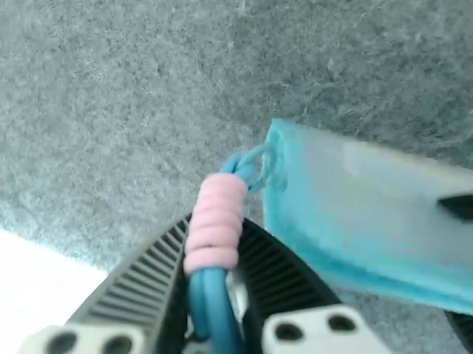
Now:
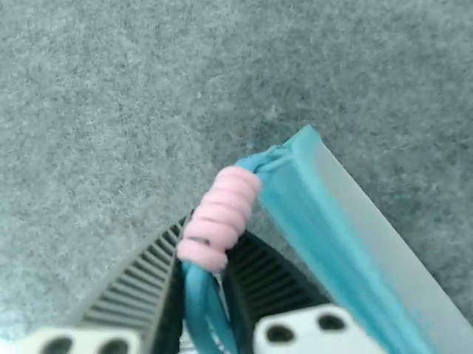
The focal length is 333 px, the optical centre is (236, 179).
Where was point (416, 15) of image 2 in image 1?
out of view
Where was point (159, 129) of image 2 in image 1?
[147, 53]
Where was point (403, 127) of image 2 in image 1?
out of view
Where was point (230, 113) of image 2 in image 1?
[206, 21]
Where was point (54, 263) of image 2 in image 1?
[93, 189]
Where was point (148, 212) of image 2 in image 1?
[157, 128]
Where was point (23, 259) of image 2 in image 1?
[68, 191]
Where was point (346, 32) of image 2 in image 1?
out of view
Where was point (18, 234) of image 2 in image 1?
[59, 172]
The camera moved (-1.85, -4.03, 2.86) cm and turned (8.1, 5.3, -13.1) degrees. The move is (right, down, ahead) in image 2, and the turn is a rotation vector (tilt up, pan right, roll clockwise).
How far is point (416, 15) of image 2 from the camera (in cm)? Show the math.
Match in image 1: out of view, so can't triangulate
Depth by eye ≈ 23.2 cm
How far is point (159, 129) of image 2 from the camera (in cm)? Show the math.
Match in image 1: (147, 53)
Lens distortion: small
With the camera's turn undone = (147, 53) rotated by (-8.1, -5.3, 13.1) degrees = (144, 82)
Shift in y = 82 − 129 = -47 px
Pixels from centre = 82 − 179 = -97 px
Depth = (focal length × move down − pixels from centre × move ahead) ÷ shift = (333 × (-4.03) − (-97) × 2.86) ÷ (-47) = (-1341.99 − (-277.42)) ÷ (-47) = -1064.57 ÷ (-47) = 22.7 cm
